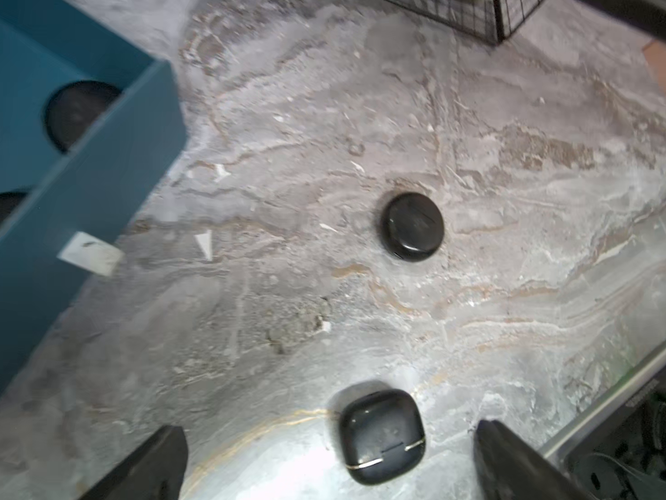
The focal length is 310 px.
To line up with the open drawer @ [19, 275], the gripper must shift left.
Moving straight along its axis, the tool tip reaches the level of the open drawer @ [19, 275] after 0.046 m.
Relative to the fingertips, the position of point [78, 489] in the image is lower.
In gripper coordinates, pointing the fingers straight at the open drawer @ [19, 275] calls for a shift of 0.126 m left and 0.027 m up.
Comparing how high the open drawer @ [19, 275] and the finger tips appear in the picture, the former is higher.
